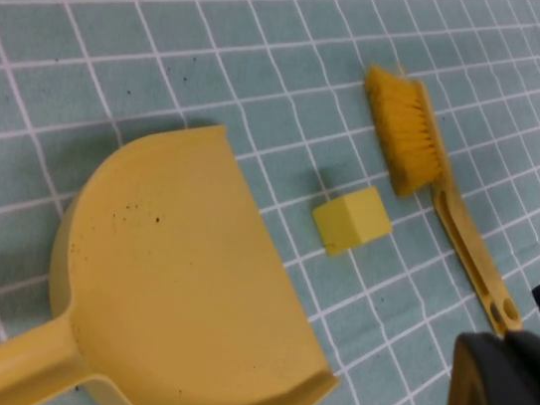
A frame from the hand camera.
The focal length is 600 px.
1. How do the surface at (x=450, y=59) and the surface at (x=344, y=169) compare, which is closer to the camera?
the surface at (x=344, y=169)
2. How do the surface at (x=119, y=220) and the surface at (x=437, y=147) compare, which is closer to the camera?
the surface at (x=119, y=220)
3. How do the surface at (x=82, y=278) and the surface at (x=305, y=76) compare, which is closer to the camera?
the surface at (x=82, y=278)
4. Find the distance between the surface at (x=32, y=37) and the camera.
36.9 cm
